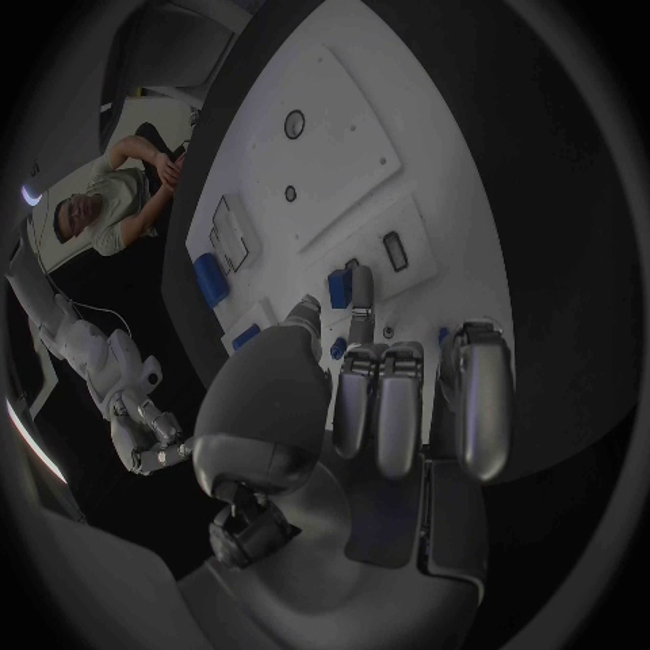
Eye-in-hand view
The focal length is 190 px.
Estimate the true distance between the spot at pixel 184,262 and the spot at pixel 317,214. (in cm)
Somewhere around 34.0 centimeters.

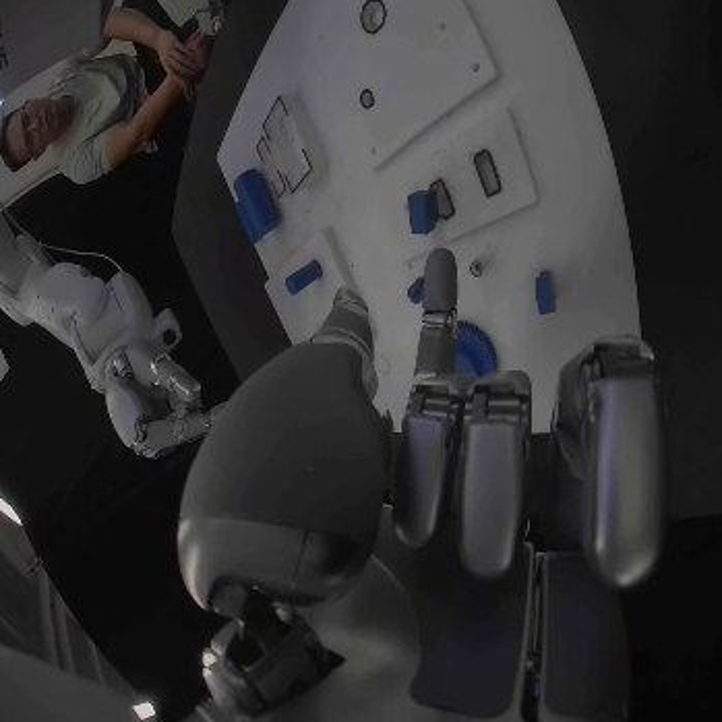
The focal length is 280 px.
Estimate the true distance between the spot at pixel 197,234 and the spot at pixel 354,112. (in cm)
Somewhere around 43.7 centimeters.

